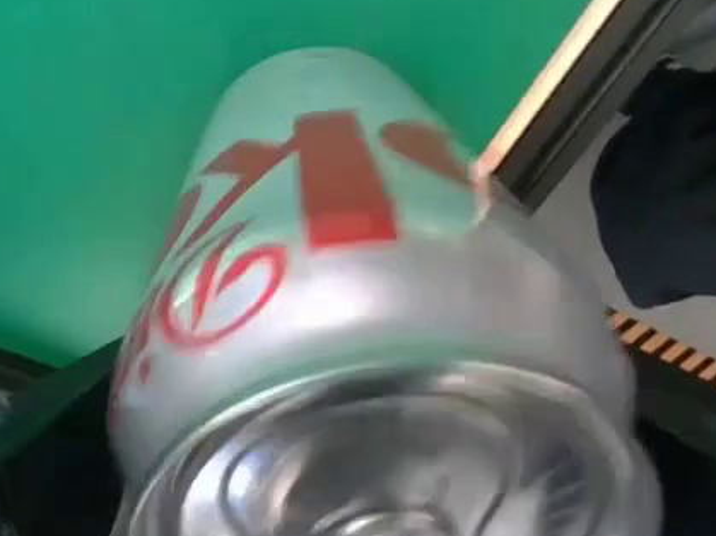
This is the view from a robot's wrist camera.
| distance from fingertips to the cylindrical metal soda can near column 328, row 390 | 5 centimeters |
